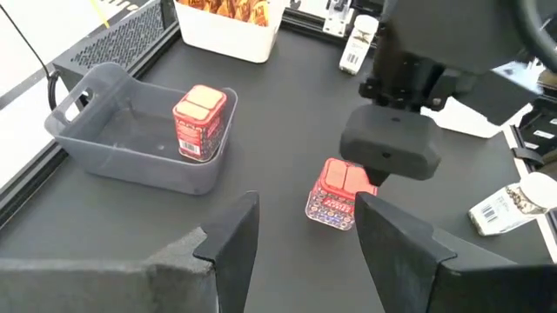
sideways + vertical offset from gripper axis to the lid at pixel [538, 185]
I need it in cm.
The gripper should go 30.9 centimetres to the right and 9.3 centimetres down.

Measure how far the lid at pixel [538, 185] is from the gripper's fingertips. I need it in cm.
About 39.0 centimetres.

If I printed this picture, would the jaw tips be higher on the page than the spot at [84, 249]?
Yes.

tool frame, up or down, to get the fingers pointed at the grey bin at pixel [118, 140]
The gripper should go down.

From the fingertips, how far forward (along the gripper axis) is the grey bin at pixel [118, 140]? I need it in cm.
Roughly 29.3 centimetres ahead of the tips.

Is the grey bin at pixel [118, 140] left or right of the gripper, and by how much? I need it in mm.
245 millimetres to the left or so.

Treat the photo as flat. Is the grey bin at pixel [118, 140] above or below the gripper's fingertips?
In the photo, the grey bin at pixel [118, 140] is above the gripper's fingertips.

